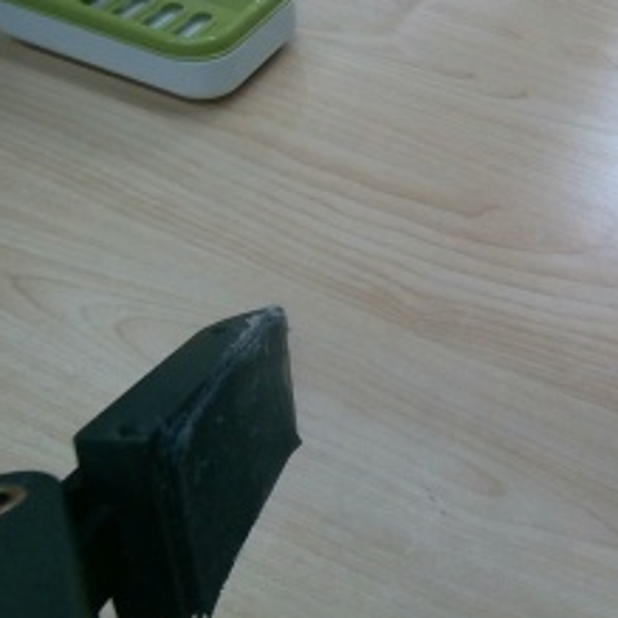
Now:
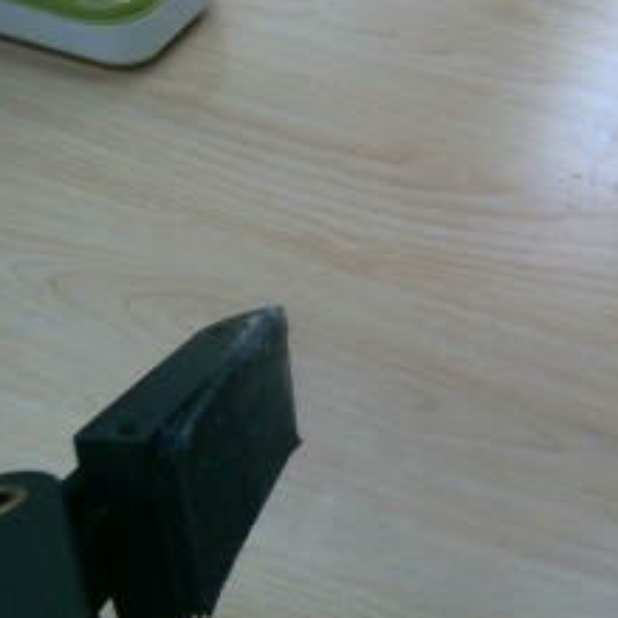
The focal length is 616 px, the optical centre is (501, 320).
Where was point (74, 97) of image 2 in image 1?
[153, 130]
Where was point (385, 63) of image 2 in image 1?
[462, 106]
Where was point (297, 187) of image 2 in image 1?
[368, 237]
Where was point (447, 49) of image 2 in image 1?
[525, 94]
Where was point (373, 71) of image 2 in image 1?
[450, 115]
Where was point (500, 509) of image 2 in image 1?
[567, 614]
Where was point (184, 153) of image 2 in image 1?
[257, 195]
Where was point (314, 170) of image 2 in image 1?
[386, 219]
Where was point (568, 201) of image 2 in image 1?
out of view
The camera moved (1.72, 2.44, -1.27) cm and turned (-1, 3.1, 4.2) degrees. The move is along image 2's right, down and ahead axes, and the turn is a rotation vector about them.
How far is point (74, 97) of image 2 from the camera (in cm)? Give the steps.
Same point in image 1: (153, 130)
Lens distortion: small
Without the rotation = (153, 130) rotated by (1, -3.1, -4.2) degrees = (91, 140)
Disparity in y = 140 - 97 = 43 px
Pixels from centre = 140 - 320 = -180 px
Depth = (focal length * move down - pixels from centre * move ahead) / disparity = (616 * 2.44 - (-180) * (-1.27)) / 43 = (1503.04 - 228.6) / 43 = 1274.44 / 43 = 29.6 cm
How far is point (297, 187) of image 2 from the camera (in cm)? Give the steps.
Same point in image 1: (368, 237)
Lens distortion: small
Without the rotation = (368, 237) rotated by (1, -3.1, -4.2) degrees = (326, 236)
Disparity in y = 236 - 187 = 49 px
Pixels from centre = 236 - 320 = -84 px
Depth = (focal length * move down - pixels from centre * move ahead) / disparity = (616 * 2.44 - (-84) * (-1.27)) / 49 = (1503.04 - 106.68) / 49 = 1396.36 / 49 = 28.5 cm
